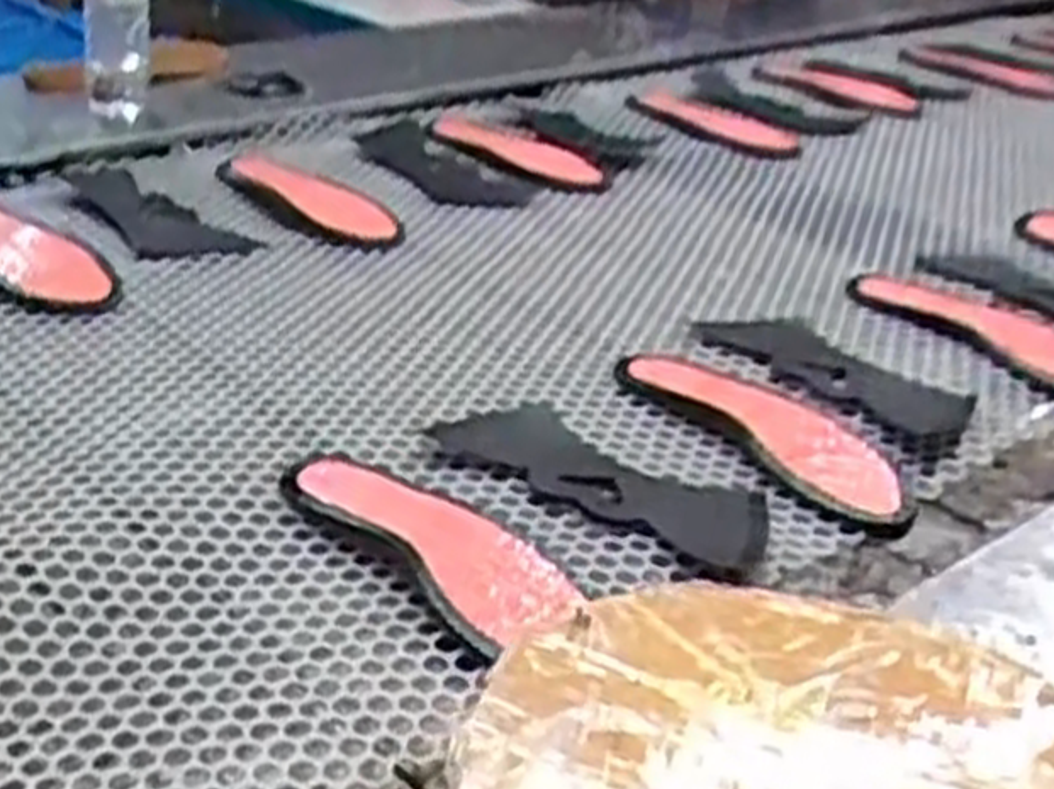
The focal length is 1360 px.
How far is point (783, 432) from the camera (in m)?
0.855
